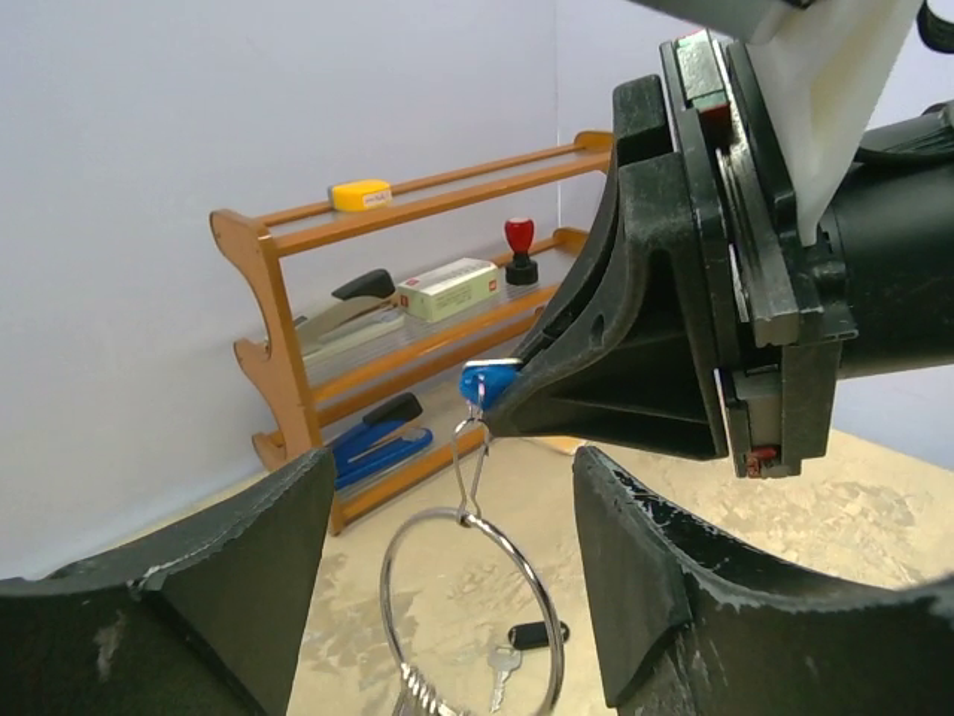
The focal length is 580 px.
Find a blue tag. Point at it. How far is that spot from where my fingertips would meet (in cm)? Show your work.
Where the fingertips would meet: at (452, 461), depth ≈ 14.8 cm
Blue tag: at (492, 373), depth ≈ 18.8 cm
Forward = object depth - fingertip depth = 18.8 - 14.8 = 4.0 cm
Right of the fingertips ≈ 1.1 cm
Down from the fingertips ≈ -2.1 cm
Distance = sqrt(forward^2 + right^2 + down^2) = sqrt(4.0^2 + 1.1^2 + (-2.1)^2) = 4.6 cm
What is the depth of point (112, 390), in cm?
57.4
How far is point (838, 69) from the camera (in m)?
0.082
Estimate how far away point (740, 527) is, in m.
0.540
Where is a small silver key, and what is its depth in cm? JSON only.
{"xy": [504, 660], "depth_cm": 43.9}
